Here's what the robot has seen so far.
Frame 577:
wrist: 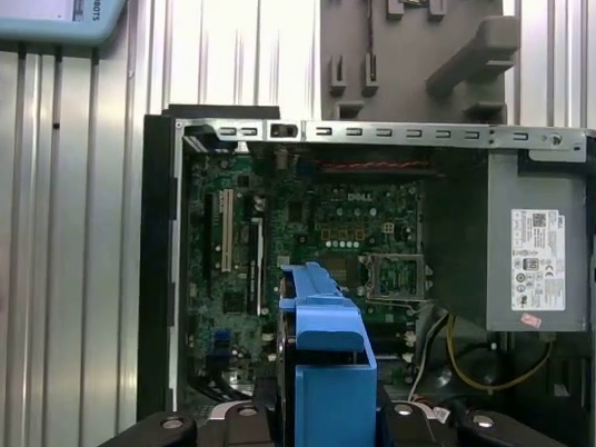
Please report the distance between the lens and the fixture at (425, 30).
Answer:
49.1 centimetres.
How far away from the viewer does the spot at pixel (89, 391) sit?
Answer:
47.9 centimetres.
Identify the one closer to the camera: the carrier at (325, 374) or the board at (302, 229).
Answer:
The carrier.
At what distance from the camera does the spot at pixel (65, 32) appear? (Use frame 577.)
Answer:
44.4 centimetres.
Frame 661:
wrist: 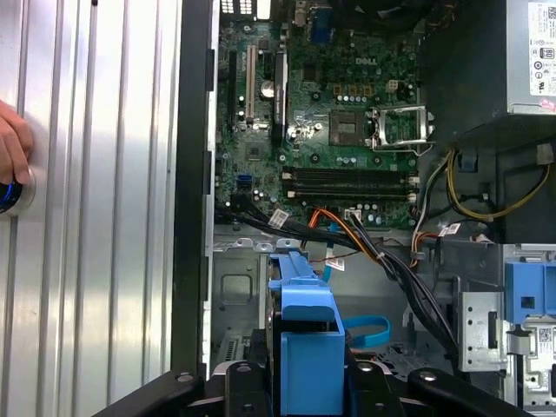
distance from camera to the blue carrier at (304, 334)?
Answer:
11.6 centimetres.
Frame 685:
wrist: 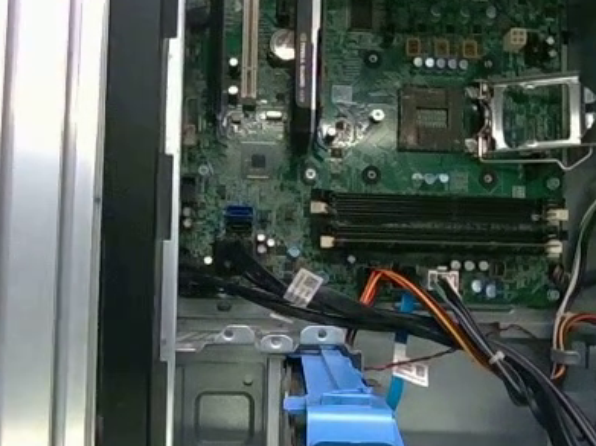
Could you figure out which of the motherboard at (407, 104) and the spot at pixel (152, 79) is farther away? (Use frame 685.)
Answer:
The motherboard at (407, 104).
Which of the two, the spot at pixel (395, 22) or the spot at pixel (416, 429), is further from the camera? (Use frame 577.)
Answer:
The spot at pixel (395, 22).
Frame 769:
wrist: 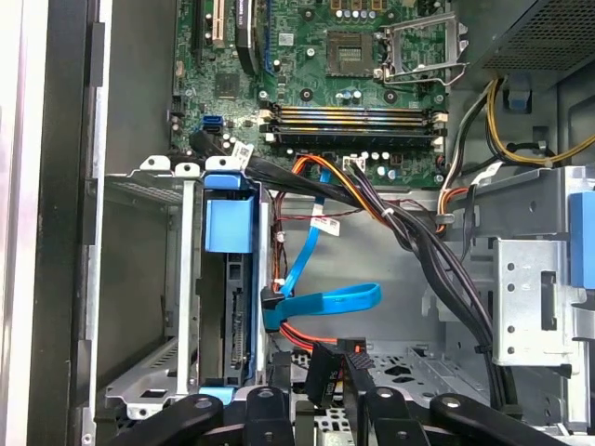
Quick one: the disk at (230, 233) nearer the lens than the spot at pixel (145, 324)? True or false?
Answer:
True.
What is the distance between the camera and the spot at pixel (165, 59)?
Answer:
30.9 centimetres.
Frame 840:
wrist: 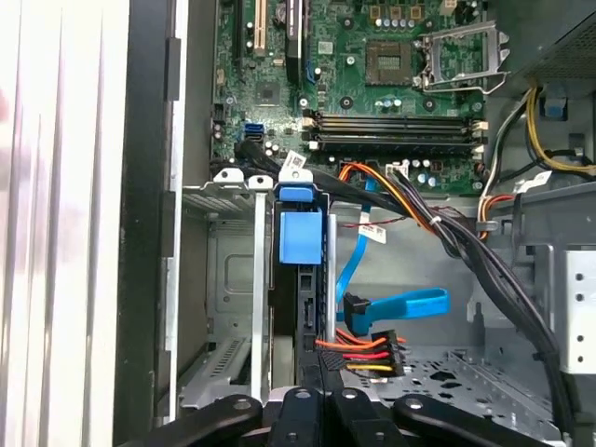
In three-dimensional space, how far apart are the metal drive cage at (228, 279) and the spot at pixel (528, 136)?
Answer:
28.8 centimetres.
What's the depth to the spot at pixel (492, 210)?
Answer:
30.3 centimetres.
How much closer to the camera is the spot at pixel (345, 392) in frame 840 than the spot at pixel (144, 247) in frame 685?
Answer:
10.0 centimetres.
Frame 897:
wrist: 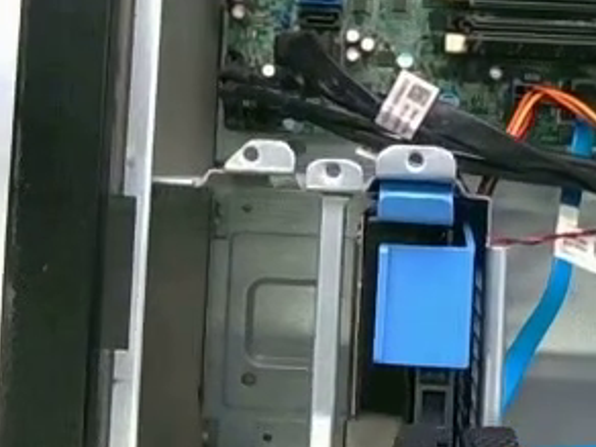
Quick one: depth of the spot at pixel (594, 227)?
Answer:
26.3 centimetres.
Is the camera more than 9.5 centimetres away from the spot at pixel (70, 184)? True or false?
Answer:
True.
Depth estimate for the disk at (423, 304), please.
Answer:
17.6 centimetres.
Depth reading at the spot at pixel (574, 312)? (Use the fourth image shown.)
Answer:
17.7 centimetres.
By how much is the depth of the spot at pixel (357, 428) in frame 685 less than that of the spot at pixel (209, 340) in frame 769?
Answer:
6.8 centimetres.
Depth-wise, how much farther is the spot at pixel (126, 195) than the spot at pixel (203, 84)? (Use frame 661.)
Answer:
16.8 centimetres.
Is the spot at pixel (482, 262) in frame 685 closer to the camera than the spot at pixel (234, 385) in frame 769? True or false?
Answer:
False.
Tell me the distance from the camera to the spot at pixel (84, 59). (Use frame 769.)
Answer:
17.1 centimetres.
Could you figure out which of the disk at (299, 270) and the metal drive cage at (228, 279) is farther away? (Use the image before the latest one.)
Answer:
The metal drive cage.
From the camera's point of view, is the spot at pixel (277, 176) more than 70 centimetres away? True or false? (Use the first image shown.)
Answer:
False.
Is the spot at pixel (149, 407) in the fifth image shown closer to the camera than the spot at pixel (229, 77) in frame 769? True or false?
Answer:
True.
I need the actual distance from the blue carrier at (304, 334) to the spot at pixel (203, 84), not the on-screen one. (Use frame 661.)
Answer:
19.6 centimetres.
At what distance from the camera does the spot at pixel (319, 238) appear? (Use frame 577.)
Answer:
47.3 centimetres.
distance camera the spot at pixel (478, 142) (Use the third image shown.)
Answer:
38.9 centimetres.
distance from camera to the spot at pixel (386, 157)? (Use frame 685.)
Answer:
38.8 centimetres.
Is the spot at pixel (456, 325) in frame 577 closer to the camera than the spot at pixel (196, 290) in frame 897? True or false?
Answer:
False.
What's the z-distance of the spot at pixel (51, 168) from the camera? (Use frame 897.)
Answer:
16.9 centimetres.
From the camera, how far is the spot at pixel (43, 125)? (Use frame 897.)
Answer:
16.9 centimetres.
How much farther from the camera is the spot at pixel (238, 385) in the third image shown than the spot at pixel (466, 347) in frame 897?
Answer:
20.3 centimetres.
